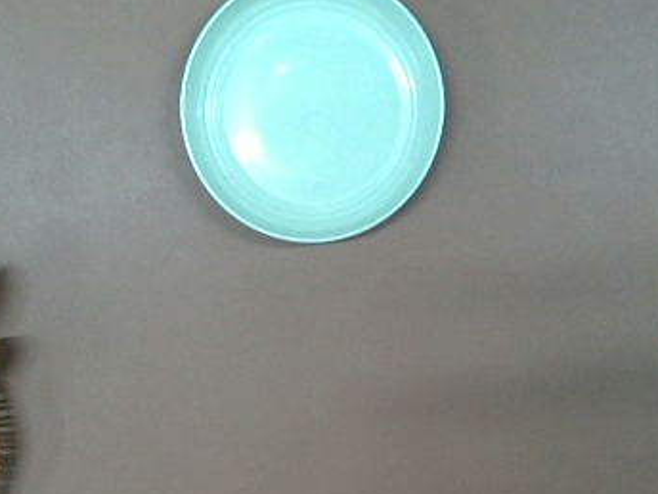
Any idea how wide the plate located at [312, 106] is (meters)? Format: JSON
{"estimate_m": 0.199}
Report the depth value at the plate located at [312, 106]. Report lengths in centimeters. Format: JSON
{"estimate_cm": 57.4}
